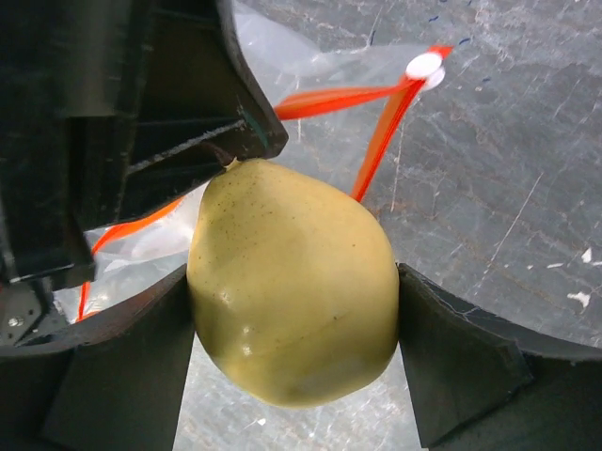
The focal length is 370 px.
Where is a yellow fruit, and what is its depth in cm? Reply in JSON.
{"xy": [293, 277], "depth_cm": 10.4}
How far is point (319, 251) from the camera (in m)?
0.106
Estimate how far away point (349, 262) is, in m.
0.108
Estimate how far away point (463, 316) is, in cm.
9.0
